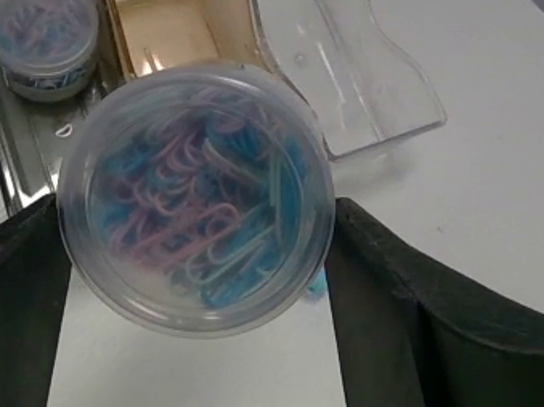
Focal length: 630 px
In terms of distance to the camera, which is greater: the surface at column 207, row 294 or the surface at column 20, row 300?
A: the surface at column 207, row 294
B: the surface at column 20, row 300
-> A
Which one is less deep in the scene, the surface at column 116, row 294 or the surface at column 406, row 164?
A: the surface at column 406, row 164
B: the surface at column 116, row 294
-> B
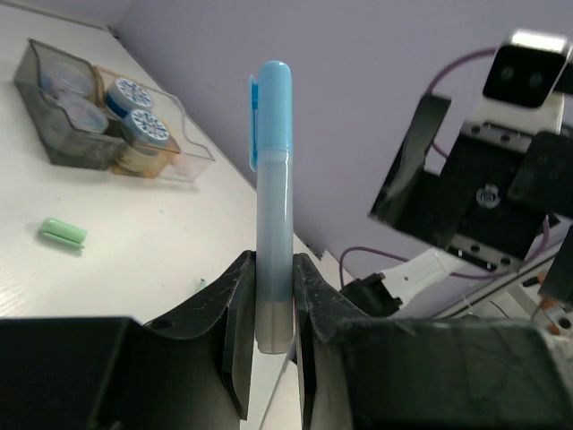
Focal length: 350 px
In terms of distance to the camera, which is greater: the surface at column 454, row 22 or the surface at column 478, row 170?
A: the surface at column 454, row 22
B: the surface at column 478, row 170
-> A
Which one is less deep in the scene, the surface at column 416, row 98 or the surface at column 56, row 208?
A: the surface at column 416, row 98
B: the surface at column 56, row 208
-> B
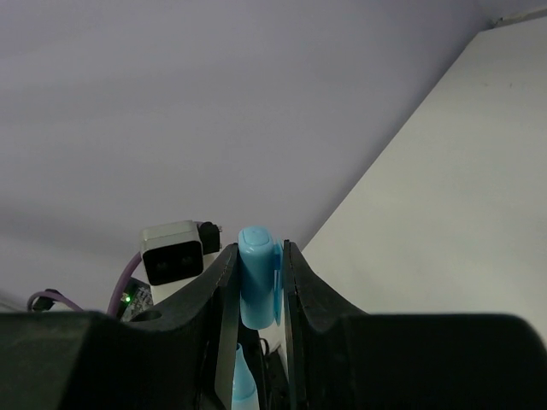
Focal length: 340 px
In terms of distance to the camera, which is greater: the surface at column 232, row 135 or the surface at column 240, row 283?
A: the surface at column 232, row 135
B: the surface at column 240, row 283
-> A
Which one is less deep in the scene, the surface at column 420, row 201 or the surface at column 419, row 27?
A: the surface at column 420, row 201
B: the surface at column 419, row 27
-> A
